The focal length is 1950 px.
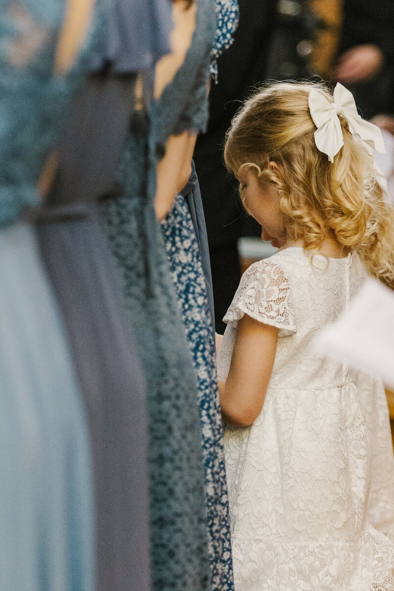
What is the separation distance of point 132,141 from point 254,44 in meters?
3.03

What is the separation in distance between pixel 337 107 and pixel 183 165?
1034 millimetres

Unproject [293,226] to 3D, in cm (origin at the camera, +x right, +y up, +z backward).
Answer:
(18, 13, -368)

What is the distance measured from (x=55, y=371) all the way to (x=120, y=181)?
0.41 metres

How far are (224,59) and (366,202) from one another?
4.77 feet

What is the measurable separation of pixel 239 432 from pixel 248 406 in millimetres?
161

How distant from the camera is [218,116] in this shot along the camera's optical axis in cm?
494

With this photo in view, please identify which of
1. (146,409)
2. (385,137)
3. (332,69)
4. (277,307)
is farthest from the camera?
(332,69)

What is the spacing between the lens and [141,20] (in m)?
2.11

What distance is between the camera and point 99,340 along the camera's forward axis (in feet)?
7.21

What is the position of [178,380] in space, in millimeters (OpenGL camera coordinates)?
(-23, -107, -2463)

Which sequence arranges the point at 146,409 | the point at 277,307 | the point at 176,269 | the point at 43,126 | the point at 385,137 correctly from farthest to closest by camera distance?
1. the point at 385,137
2. the point at 277,307
3. the point at 176,269
4. the point at 146,409
5. the point at 43,126

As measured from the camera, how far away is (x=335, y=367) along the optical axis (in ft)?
12.4

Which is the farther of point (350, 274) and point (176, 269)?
point (350, 274)

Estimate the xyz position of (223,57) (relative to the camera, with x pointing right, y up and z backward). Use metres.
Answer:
(0.07, 0.62, -5.11)

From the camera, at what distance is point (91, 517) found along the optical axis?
208 centimetres

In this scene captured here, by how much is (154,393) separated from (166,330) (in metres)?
0.08

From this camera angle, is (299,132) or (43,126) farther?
(299,132)

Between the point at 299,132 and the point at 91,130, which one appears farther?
the point at 299,132

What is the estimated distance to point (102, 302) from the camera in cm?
223

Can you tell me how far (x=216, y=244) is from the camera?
15.6 feet

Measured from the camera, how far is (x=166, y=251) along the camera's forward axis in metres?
2.91

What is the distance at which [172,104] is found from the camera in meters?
2.44
